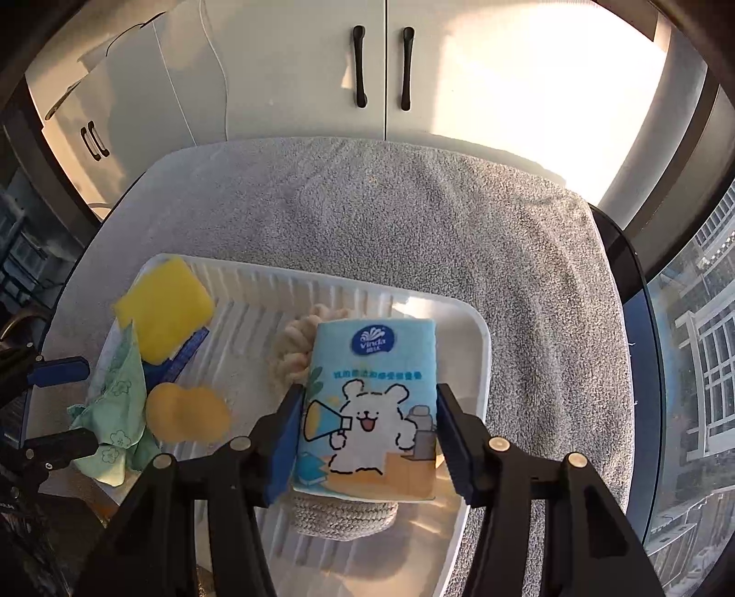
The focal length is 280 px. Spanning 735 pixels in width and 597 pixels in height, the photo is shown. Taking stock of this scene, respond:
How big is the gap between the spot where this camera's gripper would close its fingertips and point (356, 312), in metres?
0.062

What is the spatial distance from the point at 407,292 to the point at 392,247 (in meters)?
0.068

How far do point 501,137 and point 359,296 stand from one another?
1.154 ft

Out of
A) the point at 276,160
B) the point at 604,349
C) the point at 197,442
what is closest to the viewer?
the point at 197,442

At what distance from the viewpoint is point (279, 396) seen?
16.5cm

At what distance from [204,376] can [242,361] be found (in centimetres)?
3.3

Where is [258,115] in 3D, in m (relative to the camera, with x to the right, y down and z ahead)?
(-0.181, -0.335, 0.348)

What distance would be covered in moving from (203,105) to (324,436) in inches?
21.59

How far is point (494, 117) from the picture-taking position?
0.948 ft

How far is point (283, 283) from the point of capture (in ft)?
0.572

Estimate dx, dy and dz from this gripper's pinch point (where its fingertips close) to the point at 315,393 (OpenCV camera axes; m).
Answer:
(-0.022, -0.007, -0.023)

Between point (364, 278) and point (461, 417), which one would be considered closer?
point (461, 417)

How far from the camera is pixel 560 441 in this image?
0.473 ft

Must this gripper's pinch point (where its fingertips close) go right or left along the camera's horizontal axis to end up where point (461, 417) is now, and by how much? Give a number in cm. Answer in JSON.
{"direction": "right", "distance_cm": 3.2}

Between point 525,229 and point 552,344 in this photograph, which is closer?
point 552,344

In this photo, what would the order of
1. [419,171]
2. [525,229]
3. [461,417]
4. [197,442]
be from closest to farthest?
[461,417]
[197,442]
[525,229]
[419,171]

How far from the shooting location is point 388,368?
10.7 cm

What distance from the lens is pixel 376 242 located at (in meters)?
0.221

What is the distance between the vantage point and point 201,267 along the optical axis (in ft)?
0.593

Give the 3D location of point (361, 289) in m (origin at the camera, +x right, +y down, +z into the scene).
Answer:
(-0.004, -0.017, 0.166)

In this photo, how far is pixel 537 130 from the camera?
0.281 metres

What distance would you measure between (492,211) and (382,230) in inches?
4.43

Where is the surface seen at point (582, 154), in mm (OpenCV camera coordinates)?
(328, -251, 281)

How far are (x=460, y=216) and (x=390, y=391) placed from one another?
193 mm

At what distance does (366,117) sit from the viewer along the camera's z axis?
0.337 m

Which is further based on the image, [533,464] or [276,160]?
[276,160]

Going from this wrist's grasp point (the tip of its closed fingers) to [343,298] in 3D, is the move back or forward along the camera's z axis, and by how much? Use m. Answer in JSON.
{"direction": "forward", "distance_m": 0.042}
